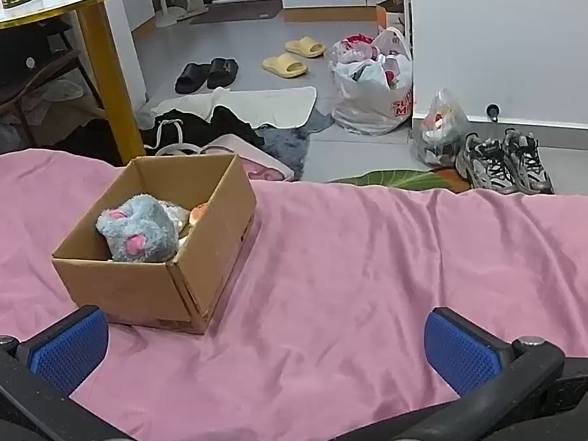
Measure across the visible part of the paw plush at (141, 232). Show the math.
Physical size ~ 7.3 cm
Edges: (110, 248), (170, 218)
Apparent size = sqrt((170 - 110)**2 + (248 - 218)**2) = 67 px
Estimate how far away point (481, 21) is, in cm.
127.0
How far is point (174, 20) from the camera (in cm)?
303.7
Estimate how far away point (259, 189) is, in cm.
66.6
